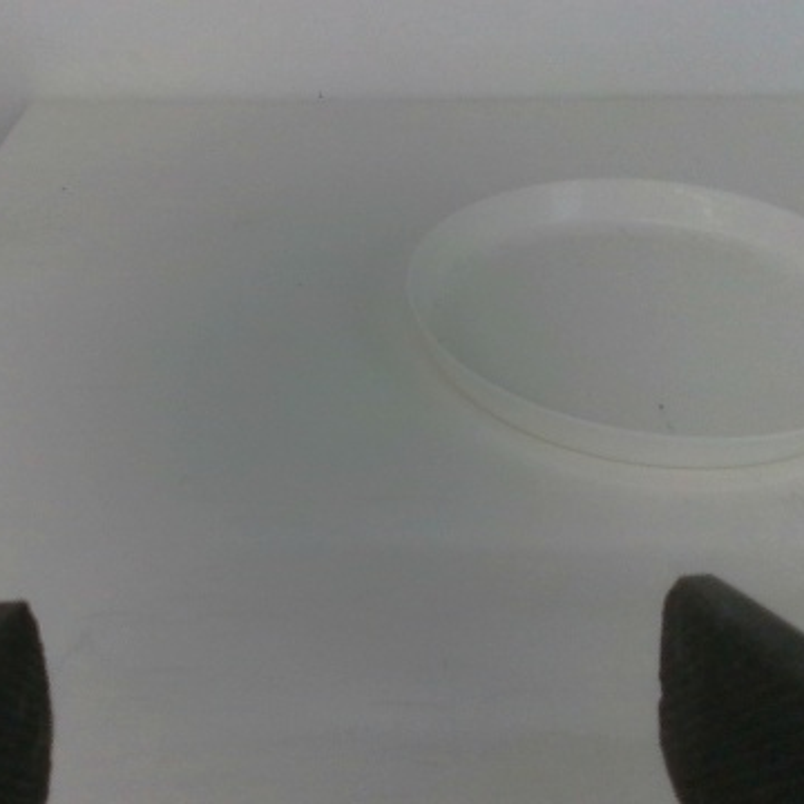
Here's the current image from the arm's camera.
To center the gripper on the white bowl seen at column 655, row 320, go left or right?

I'd say right.

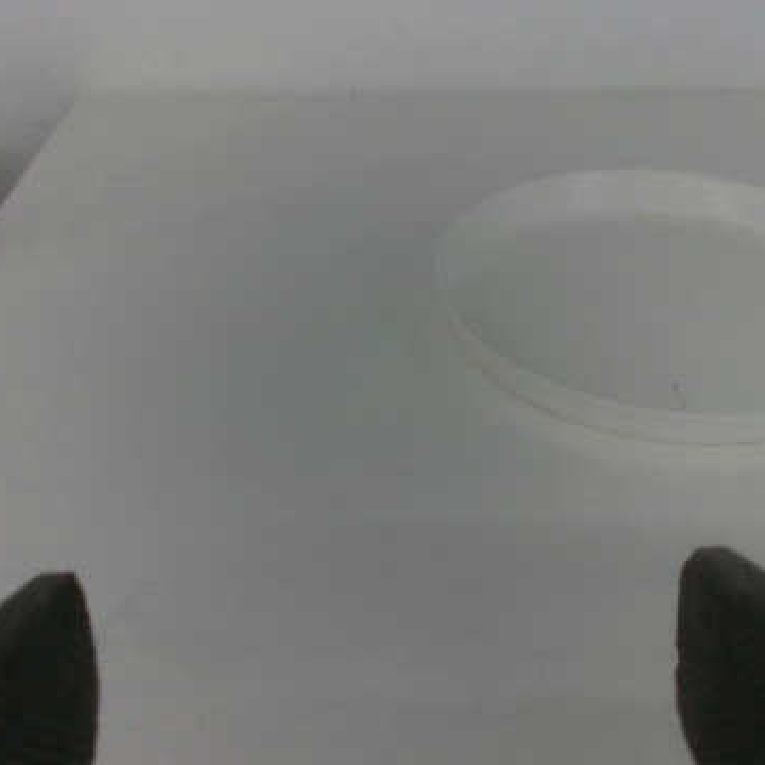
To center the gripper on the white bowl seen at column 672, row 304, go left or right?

I'd say right.

